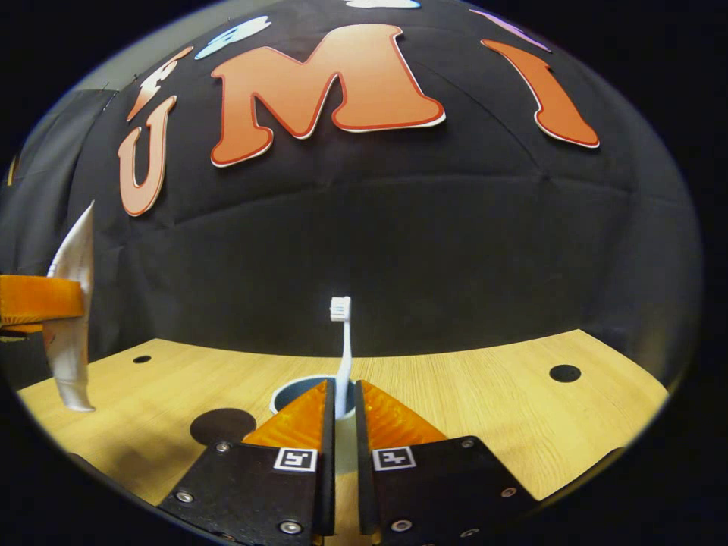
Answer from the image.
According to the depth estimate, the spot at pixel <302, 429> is 3 inches from the camera.
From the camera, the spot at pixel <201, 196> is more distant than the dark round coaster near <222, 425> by 5 inches.
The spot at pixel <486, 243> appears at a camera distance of 12 inches.
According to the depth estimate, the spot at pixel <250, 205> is 13 inches from the camera.
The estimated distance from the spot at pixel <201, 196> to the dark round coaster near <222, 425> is 16 inches.
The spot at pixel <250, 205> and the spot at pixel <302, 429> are 13 inches apart.
